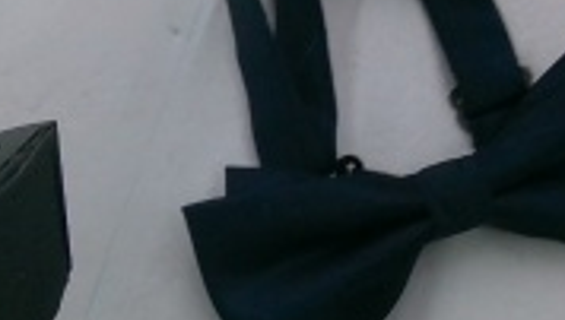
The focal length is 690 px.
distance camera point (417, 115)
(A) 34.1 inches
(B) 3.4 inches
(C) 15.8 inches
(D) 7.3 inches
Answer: D
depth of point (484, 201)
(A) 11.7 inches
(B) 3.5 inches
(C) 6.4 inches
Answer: C
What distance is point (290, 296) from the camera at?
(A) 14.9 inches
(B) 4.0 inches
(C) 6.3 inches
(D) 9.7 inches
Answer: C
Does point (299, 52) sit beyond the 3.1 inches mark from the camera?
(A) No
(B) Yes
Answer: B
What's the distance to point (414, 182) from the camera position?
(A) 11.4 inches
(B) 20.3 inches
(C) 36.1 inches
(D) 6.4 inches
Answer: D
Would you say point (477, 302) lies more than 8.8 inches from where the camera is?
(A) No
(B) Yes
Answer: A
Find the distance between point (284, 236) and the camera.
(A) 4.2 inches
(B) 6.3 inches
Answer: B
